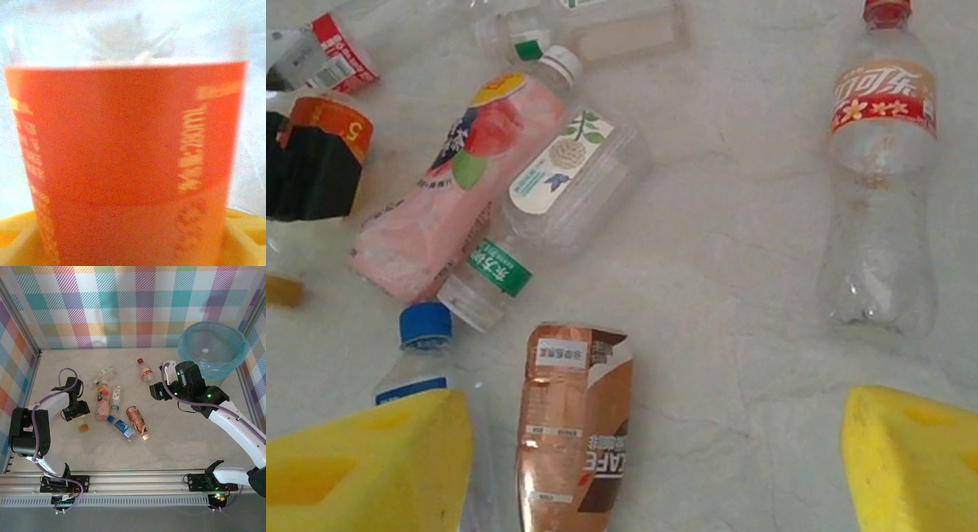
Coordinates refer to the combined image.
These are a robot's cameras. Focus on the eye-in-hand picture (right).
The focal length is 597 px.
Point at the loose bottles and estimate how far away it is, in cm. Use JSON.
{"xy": [875, 163], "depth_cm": 34.8}
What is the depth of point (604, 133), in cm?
37.5
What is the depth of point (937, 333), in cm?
34.1
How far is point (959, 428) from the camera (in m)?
0.074
